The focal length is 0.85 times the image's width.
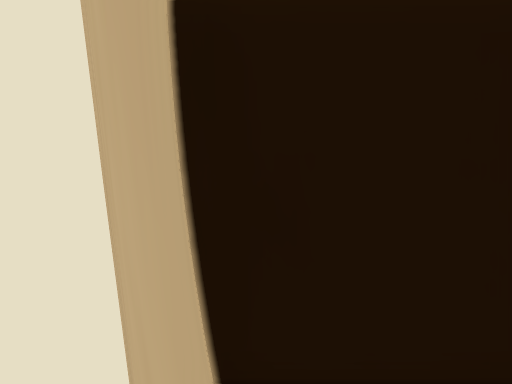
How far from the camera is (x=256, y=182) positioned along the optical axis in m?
0.252

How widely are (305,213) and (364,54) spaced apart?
7.8 cm

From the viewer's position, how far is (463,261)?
11.0cm

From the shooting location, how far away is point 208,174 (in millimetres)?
362

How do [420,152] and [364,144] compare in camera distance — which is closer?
[420,152]

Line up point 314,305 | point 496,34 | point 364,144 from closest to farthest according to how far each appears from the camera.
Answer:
point 496,34 < point 364,144 < point 314,305

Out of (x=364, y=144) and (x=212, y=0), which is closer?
(x=364, y=144)

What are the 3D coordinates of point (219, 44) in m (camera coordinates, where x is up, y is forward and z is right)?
(0.098, 0.288, -0.024)

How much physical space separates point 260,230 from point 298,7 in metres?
0.126

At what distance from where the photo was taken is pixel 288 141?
20.3cm

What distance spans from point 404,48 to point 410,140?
0.084 ft

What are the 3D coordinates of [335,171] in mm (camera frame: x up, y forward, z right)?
(8, 165, 30)

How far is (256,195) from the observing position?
25.4 centimetres

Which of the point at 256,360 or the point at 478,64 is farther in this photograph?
the point at 256,360

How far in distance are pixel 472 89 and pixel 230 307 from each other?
10.98 inches

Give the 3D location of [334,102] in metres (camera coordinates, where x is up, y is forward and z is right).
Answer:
(0.033, 0.160, 0.029)

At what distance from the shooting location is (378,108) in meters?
0.136

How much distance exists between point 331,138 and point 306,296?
80mm

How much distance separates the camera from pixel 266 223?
0.801 feet

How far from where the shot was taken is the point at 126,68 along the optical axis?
0.134 ft

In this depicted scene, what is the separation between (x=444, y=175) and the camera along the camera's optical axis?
0.371ft

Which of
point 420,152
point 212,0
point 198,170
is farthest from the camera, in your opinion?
point 198,170
